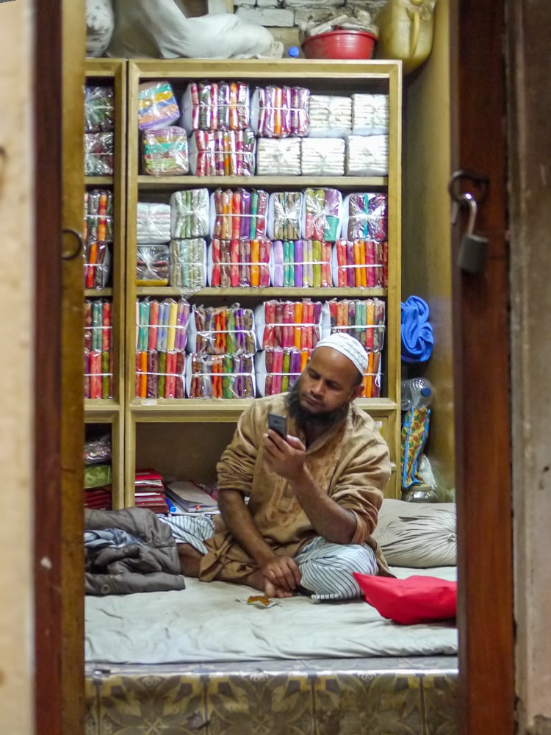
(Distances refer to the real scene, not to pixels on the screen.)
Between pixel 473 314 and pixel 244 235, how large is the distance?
252cm

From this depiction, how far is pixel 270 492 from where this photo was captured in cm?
282

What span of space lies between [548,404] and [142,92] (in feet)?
9.51

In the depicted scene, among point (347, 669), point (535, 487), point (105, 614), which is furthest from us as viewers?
point (105, 614)

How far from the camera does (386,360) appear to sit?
3.93 m

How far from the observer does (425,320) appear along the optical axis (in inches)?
160

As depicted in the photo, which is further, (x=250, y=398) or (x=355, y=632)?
(x=250, y=398)

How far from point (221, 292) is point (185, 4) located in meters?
1.43

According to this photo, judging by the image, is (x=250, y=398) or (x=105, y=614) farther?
(x=250, y=398)

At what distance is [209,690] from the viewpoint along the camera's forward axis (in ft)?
6.26

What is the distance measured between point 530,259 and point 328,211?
2.49 metres

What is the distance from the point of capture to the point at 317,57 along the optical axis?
3895mm

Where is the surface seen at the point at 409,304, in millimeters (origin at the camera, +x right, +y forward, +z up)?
(654, 4055, 307)

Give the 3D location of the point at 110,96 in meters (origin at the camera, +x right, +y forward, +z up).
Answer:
(-0.75, 3.80, 1.24)

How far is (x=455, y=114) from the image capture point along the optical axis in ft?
4.75

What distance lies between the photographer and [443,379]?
3.92 m

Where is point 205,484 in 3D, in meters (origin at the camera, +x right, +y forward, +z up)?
(-0.35, 4.18, -0.59)

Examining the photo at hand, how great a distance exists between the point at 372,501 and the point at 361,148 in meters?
1.83

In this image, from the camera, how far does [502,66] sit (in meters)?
1.44

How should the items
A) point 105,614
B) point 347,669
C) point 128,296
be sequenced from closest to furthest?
point 347,669, point 105,614, point 128,296

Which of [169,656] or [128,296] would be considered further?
[128,296]

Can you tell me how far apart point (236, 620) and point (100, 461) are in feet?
5.47

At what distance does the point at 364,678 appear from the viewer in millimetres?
1935
